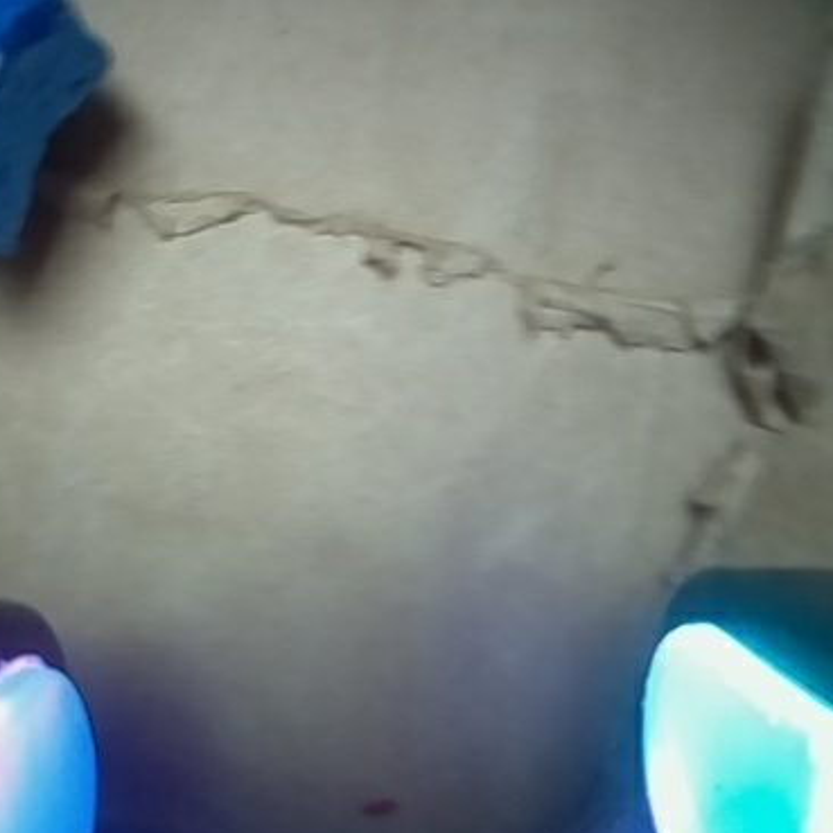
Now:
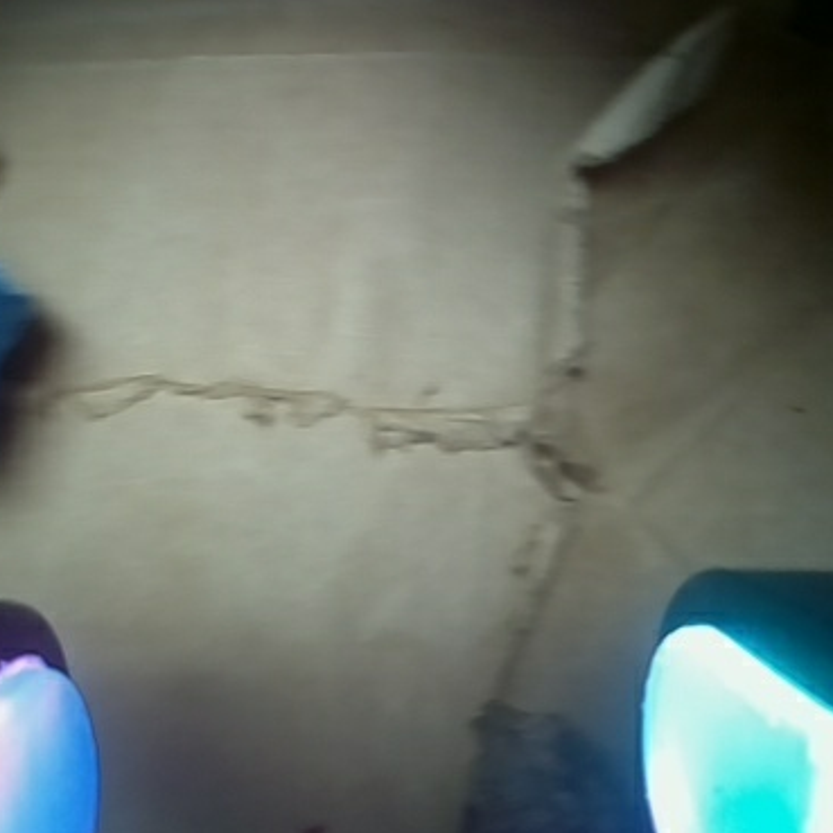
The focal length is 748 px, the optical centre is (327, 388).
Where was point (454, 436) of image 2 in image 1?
[633, 326]
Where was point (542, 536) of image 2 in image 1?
[739, 468]
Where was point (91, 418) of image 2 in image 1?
[160, 236]
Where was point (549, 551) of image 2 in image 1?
[734, 492]
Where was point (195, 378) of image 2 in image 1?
[302, 204]
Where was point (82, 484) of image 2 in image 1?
[136, 318]
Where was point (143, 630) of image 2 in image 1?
[191, 516]
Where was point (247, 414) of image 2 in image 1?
[364, 259]
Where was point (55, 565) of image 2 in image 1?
[87, 416]
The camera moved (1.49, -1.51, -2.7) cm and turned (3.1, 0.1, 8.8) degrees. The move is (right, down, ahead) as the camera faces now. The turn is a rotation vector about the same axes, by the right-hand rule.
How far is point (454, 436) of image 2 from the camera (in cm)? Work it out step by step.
Same point in image 1: (633, 326)
Lens distortion: small
Corrected for the turn = (633, 326) rotated by (-3.1, -0.1, -8.8) degrees = (620, 321)
Shift in x = 620 - 454 = 166 px
Pixels from centre = 620 - 327 = 293 px
Depth = (focal length * move right - pixels from centre * move ahead) / shift = (748 * 1.49 - 293 * (-2.7)) / 166 = (1114.52 - (-791.1)) / 166 = 1905.62 / 166 = 11.5 cm
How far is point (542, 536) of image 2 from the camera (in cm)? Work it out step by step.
Same point in image 1: (739, 468)
Lens distortion: too large to triangulate
Estimated depth ~ 11.0 cm
